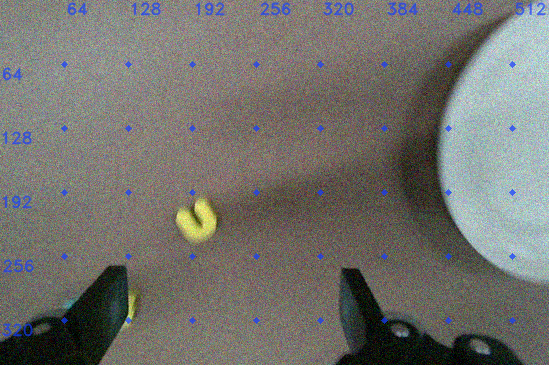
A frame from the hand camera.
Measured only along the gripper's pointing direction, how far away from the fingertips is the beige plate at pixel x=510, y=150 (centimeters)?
About 9.9cm.
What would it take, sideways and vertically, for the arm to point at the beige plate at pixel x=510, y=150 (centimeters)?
18.6cm right, 4.2cm up.
